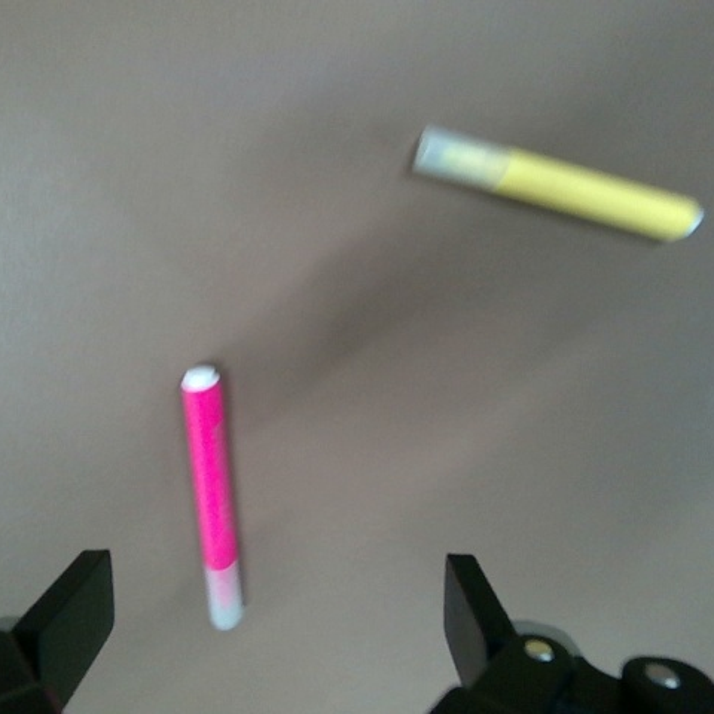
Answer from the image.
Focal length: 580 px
To grasp the yellow pen, the gripper must open about 2.1 cm.
From the viewpoint of this photo, the yellow pen is 23.6 cm away.
